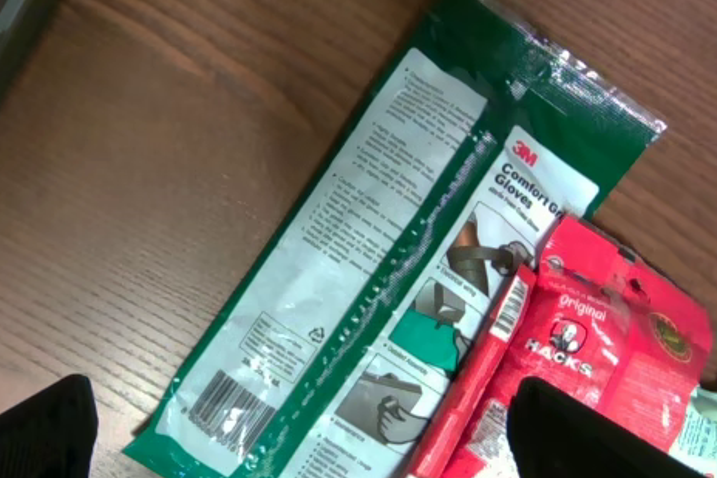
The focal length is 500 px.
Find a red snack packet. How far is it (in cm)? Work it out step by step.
Location: (612, 336)
Endpoints: (506, 355), (677, 433)
Size in pixels = sqrt((677 - 506)**2 + (433 - 355)**2) = 188 px
Real size ~ 9.5 cm
Distance = focal length * real size / size in pixels = 500 * 9.5 / 188 = 25.3 cm
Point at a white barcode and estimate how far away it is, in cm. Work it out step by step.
Location: (231, 413)
Endpoints: (201, 393), (258, 435)
Size in pixels = sqrt((258 - 201)**2 + (435 - 393)**2) = 71 px
Real size ~ 3.7 cm
Distance = focal length * real size / size in pixels = 500 * 3.7 / 71 = 26.1 cm
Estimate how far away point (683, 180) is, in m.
0.29
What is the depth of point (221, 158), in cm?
27.0
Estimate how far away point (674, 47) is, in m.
0.29
